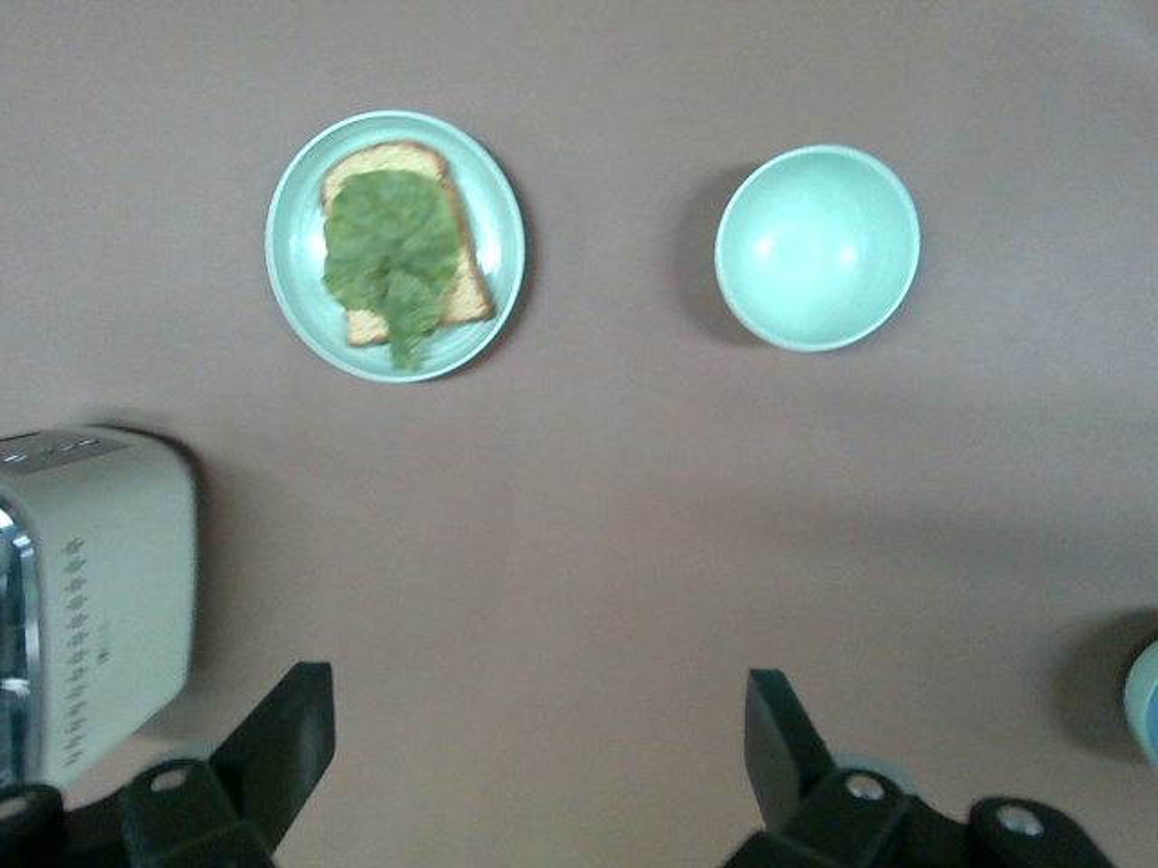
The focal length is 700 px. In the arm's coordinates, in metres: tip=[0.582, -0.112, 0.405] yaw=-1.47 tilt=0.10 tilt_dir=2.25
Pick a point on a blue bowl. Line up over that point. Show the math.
Blue bowl: at (818, 239)
Going straight down, the gripper lands at: (615, 446)
Gap right in the picture: about 0.152 m
Gap up in the picture: about 0.155 m
Picture right, in the arm's axes = (cos(yaw), sin(yaw)) = (cos(-1.47), sin(-1.47)) = (0.101, -0.995)
Picture up, in the arm's axes = (-sin(yaw), cos(yaw)) = (0.995, 0.101)
Move = gap right * picture right + gap up * picture up = 0.152 * (0.101, -0.995) + 0.155 * (0.995, 0.101) = (0.170, -0.136) m
Goal = tip + move = (0.582, -0.112) + (0.170, -0.136) = (0.752, -0.248) m
Distance to move = sqrt(0.170^2 + (-0.136)^2) = 0.218 m
Lined up before the move (within 0.02 m)? 0.218 >= 0.02, so no
